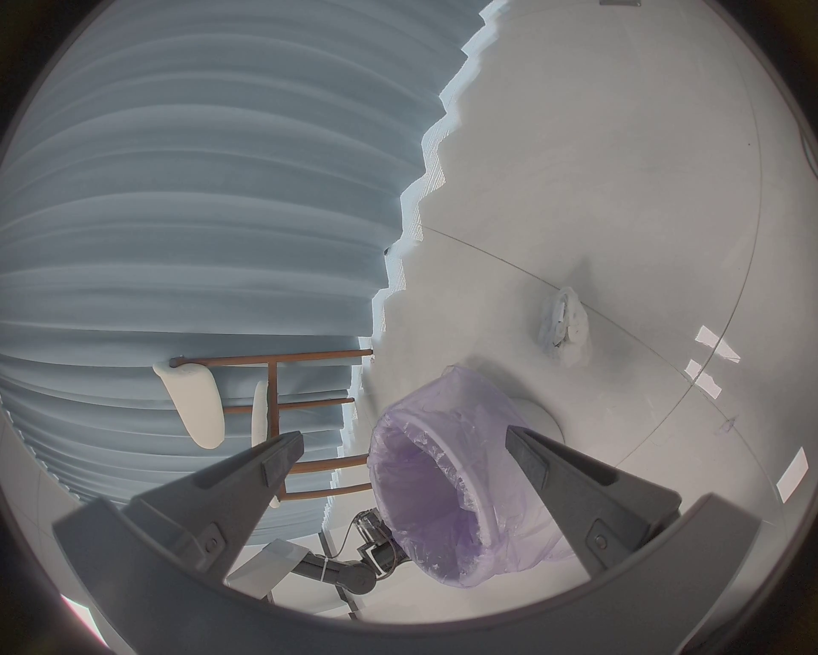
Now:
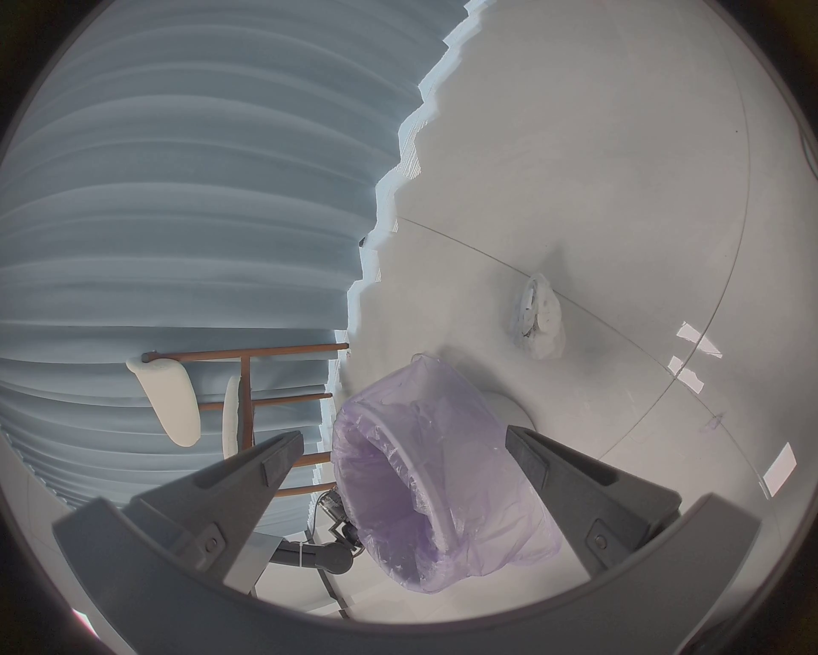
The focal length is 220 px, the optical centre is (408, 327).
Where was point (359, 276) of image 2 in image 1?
[385, 285]
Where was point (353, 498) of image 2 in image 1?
[388, 502]
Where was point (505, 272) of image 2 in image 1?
[532, 283]
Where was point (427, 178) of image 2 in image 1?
[452, 189]
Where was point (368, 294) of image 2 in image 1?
[393, 302]
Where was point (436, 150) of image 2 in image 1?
[461, 162]
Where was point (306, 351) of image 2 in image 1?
[331, 357]
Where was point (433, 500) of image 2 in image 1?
[480, 498]
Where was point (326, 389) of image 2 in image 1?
[348, 394]
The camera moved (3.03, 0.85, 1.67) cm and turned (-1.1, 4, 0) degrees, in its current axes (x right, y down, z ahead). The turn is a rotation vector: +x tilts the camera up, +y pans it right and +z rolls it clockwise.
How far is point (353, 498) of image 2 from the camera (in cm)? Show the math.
Match in image 1: (388, 502)
Lens distortion: too large to triangulate
Estimated depth ≈ 27.4 cm
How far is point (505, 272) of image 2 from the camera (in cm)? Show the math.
Match in image 1: (532, 283)
Lens distortion: too large to triangulate
Estimated depth ≈ 34.1 cm
